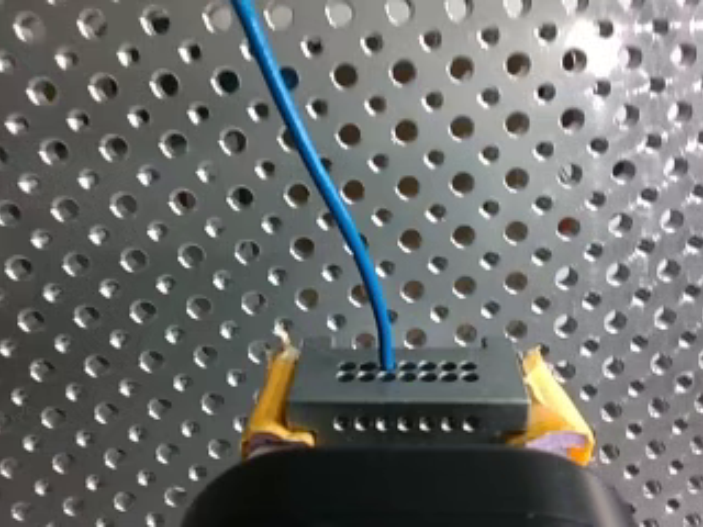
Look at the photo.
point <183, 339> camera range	254 mm.
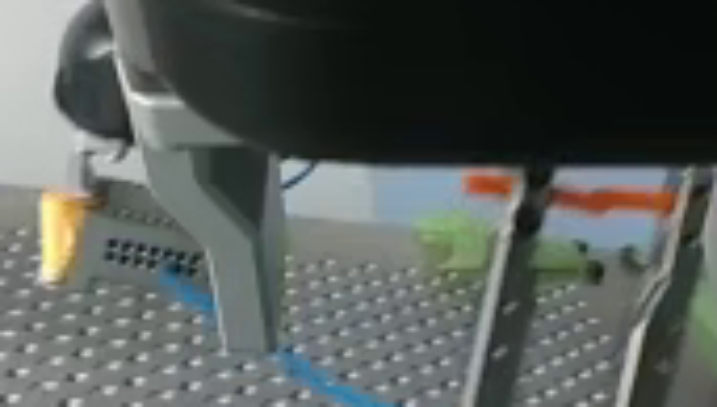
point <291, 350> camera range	501 mm.
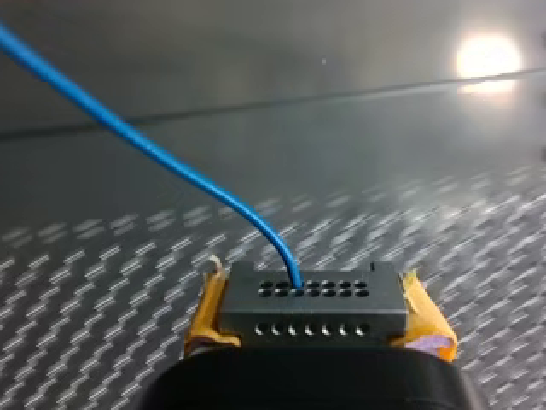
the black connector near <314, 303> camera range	112 mm.
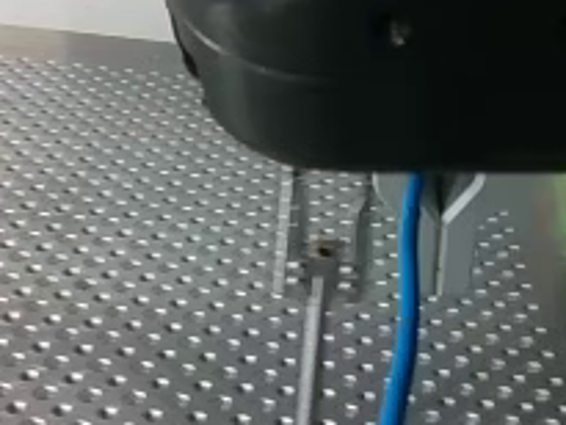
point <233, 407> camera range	399 mm.
